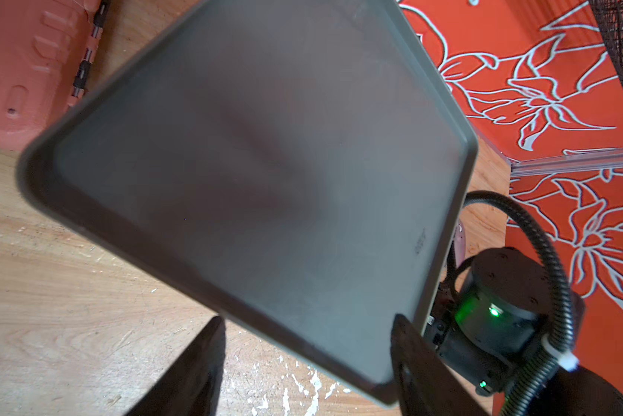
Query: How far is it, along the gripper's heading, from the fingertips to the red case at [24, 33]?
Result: roughly 0.151 metres
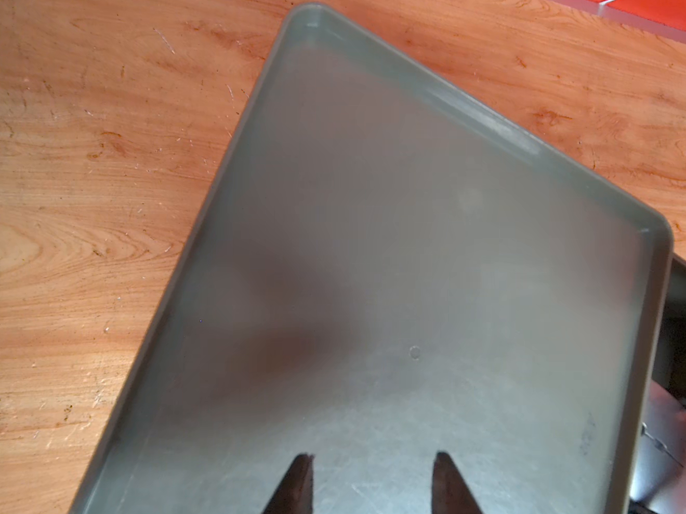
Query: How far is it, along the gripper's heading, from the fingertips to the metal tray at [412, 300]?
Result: roughly 0.056 metres
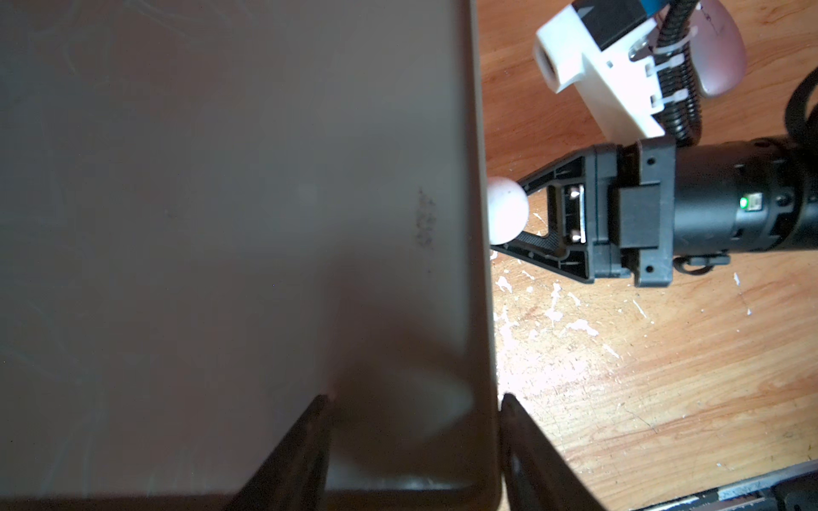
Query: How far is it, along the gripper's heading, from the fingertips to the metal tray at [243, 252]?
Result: roughly 0.030 metres
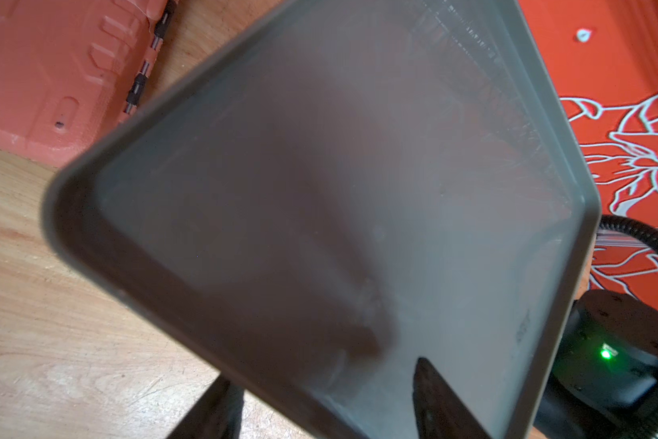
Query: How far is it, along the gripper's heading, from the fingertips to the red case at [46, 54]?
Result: roughly 0.133 metres
